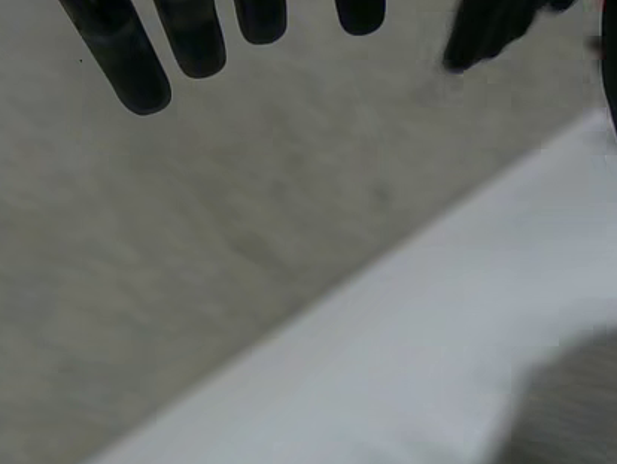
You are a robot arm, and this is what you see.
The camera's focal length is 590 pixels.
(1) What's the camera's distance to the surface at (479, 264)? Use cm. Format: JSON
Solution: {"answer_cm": 53.8}
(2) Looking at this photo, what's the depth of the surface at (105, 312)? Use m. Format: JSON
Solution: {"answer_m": 0.674}
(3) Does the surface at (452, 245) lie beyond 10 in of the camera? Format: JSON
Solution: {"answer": true}
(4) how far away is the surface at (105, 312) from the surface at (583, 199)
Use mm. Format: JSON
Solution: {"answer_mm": 521}
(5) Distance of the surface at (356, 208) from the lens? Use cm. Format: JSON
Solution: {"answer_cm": 75.7}
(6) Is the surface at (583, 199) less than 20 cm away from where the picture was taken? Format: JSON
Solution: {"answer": false}
